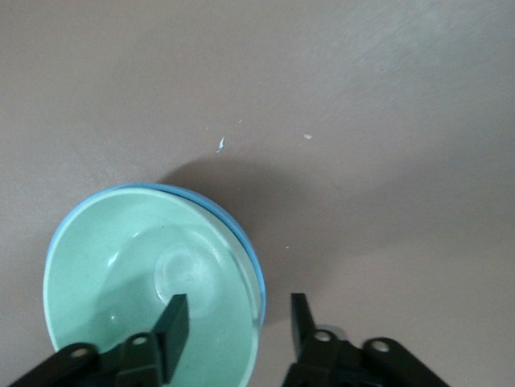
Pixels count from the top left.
the green bowl near x=137, y=266 camera range: 20.9 cm
the green bowl near x=137, y=266 lateral displacement: 7.1 cm left
